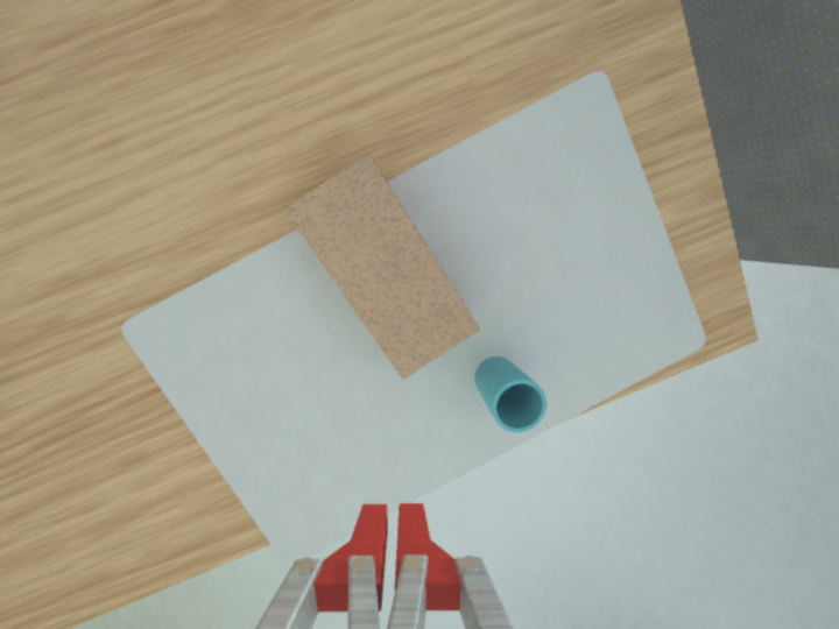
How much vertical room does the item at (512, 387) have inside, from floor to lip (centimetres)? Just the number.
7
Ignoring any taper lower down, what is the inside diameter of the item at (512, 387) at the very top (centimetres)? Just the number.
4
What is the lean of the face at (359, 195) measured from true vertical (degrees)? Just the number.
90
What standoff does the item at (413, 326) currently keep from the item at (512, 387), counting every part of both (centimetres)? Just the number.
4
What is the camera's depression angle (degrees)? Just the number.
78
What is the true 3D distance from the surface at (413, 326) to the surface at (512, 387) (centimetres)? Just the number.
13
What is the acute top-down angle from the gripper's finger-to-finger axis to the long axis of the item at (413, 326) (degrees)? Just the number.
58
